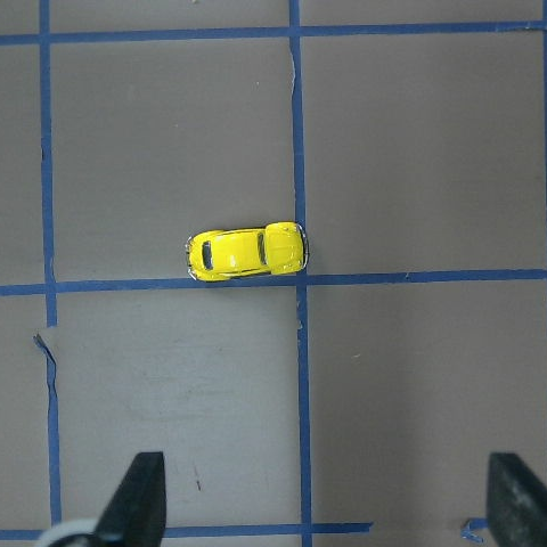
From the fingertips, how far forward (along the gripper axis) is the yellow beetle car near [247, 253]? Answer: about 31.3 cm
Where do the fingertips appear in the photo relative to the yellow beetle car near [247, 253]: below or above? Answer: below
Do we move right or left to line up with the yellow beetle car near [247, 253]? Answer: left
